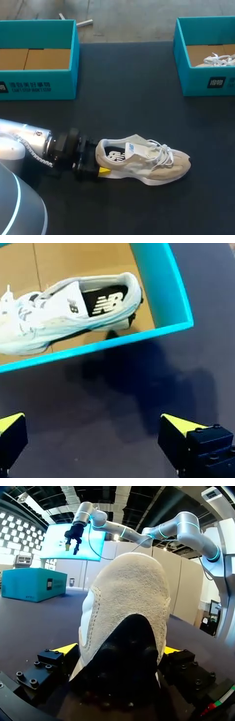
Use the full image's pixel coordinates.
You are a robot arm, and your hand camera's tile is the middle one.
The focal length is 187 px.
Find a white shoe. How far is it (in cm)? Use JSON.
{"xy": [63, 314], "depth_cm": 25.2}
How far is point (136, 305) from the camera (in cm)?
27.7
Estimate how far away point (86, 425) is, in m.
0.362
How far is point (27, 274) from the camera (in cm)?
35.8
